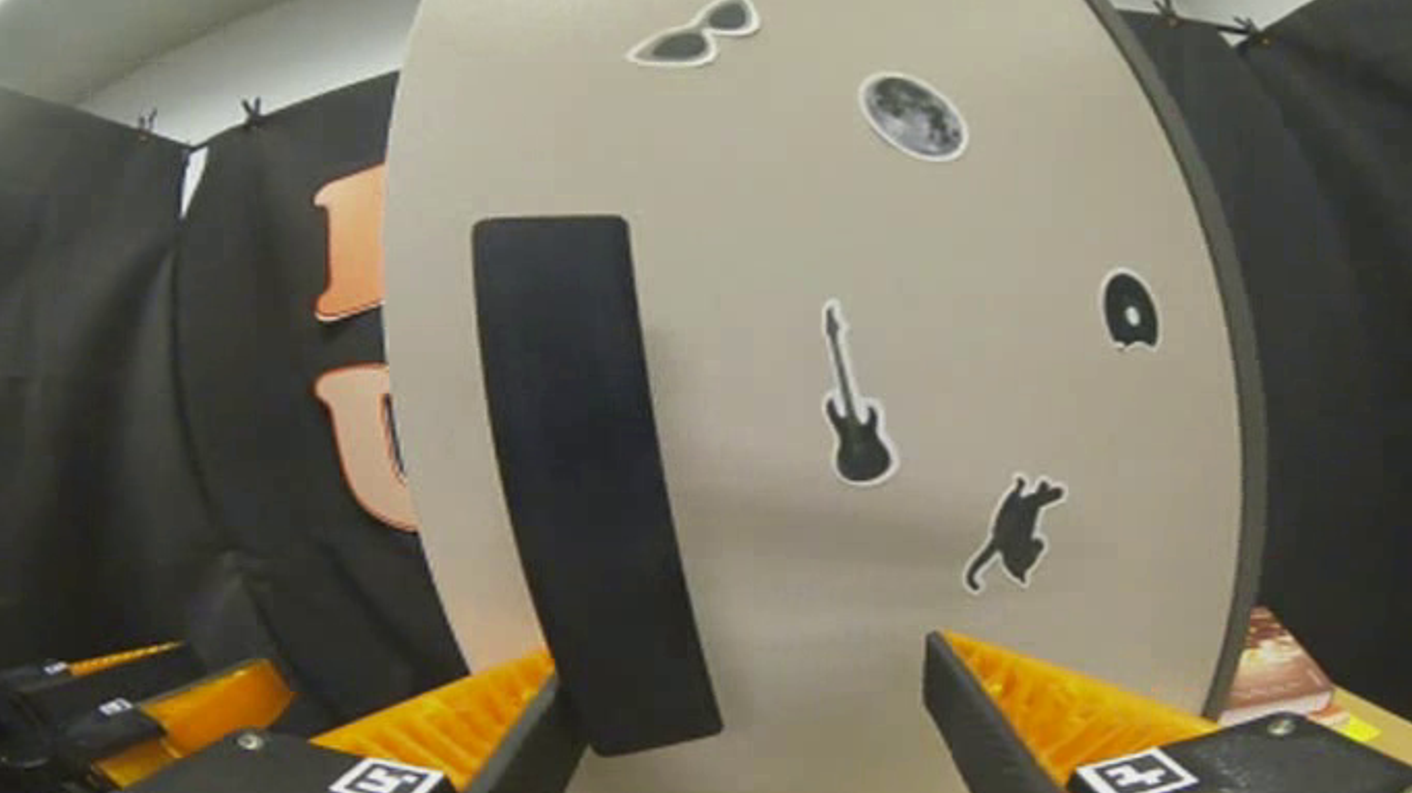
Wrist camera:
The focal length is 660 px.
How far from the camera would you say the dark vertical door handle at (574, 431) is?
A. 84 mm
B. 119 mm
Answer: B.
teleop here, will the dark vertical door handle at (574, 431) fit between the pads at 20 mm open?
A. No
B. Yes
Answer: A.
